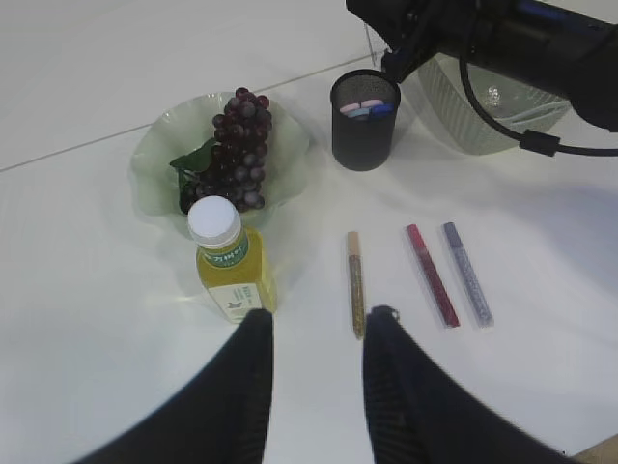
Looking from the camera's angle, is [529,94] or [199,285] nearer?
[199,285]

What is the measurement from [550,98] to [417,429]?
2.165 ft

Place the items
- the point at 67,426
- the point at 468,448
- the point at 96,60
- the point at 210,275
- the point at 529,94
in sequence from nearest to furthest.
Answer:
the point at 468,448 < the point at 210,275 < the point at 67,426 < the point at 529,94 < the point at 96,60

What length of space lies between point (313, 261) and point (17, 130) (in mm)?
477

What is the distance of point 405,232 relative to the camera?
1.924ft

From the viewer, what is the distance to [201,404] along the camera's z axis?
0.076 metres

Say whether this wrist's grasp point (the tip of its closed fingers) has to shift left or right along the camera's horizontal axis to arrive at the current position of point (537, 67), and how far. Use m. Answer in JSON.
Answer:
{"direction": "right", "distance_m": 0.172}

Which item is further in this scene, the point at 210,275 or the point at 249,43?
the point at 249,43

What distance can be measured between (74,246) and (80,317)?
0.095 meters

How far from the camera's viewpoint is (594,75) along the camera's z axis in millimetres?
342

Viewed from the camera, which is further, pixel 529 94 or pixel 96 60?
pixel 96 60

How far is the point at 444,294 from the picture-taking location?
534 millimetres

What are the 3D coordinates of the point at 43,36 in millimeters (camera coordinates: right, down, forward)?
(-437, -296, 787)

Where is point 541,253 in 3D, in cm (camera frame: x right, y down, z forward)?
(27.3, 4.4, 56.5)

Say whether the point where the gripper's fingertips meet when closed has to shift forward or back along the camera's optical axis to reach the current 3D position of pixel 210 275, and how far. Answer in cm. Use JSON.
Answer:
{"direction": "forward", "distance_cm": 30.5}

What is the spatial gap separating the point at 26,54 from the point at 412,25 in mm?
660

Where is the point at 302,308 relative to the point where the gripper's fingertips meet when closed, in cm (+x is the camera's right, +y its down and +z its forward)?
(-1.0, 7.5, 42.5)

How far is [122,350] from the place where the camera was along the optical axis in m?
0.532

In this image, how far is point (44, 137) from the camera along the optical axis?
68.5 centimetres

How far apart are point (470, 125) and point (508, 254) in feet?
0.532

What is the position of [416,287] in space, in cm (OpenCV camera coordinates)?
(12.4, 8.3, 55.1)

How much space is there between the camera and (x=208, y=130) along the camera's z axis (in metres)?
0.643

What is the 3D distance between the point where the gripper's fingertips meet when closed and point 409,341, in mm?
29

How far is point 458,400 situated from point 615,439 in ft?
1.697

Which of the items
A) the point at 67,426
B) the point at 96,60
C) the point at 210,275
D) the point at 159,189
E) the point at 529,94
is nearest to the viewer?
the point at 210,275

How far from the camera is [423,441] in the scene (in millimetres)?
66

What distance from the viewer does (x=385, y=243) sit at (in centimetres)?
58.1
